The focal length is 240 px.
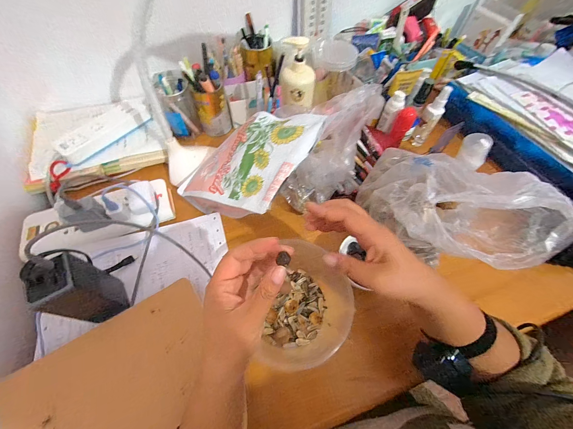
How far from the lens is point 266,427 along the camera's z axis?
1.030ft

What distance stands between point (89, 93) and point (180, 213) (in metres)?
0.413

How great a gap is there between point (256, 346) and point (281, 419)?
0.189 meters

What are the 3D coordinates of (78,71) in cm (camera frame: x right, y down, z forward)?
(-48.5, -33.5, 56.4)

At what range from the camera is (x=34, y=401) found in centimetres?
30.1

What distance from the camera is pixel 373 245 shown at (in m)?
0.251

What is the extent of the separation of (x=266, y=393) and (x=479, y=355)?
27.2 centimetres

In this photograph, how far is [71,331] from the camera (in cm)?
37.2

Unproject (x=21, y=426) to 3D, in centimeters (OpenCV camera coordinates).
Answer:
(-32.0, 25.6, 29.1)

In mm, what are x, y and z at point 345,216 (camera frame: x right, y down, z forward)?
(62, 2, 252)

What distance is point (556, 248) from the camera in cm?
30.6

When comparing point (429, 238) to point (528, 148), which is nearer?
point (429, 238)

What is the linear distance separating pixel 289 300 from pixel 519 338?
11.48 inches

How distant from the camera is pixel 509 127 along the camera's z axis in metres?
0.527

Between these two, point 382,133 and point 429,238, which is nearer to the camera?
point 429,238

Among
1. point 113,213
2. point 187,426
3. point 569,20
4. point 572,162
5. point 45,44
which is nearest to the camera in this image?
point 187,426

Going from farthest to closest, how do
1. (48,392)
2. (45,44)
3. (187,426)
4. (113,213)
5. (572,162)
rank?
(45,44)
(572,162)
(113,213)
(48,392)
(187,426)

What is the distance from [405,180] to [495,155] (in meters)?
0.405

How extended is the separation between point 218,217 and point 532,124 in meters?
0.680

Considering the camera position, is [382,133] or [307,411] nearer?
[307,411]

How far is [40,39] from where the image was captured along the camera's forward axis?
506 millimetres

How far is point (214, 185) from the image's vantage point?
0.381 m

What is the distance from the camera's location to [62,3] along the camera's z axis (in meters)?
0.508
